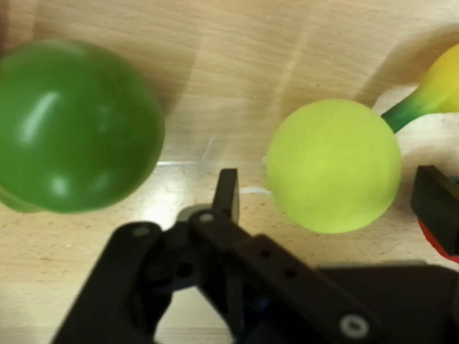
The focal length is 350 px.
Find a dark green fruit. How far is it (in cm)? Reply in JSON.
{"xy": [65, 126], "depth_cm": 11.4}
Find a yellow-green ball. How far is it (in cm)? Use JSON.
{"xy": [335, 164], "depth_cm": 13.5}
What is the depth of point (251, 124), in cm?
17.7
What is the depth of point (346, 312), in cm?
7.2
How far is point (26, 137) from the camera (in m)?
0.111
